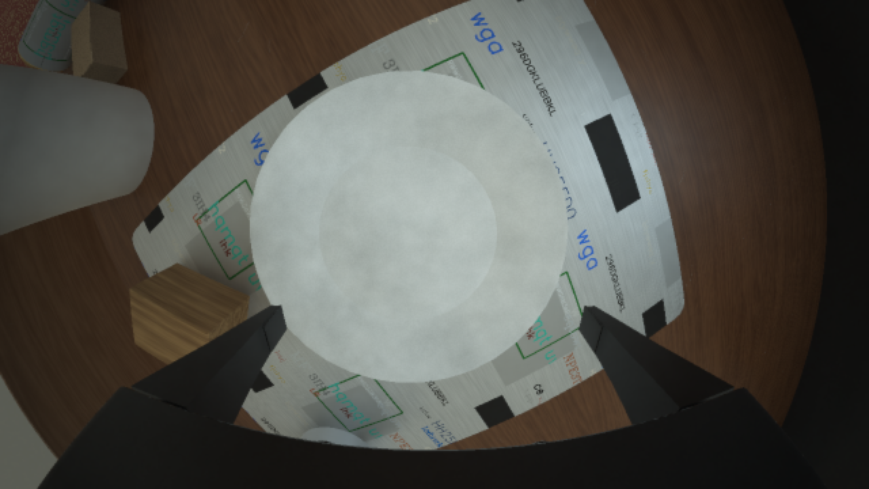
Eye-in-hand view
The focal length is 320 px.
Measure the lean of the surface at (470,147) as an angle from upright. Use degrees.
68°
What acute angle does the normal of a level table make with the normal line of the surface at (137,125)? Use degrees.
88°
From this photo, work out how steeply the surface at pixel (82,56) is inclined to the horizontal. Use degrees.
0°
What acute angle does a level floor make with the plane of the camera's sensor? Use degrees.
15°
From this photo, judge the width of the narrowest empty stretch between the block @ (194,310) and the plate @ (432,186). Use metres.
0.024 m
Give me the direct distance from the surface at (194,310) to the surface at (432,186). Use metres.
0.165 m
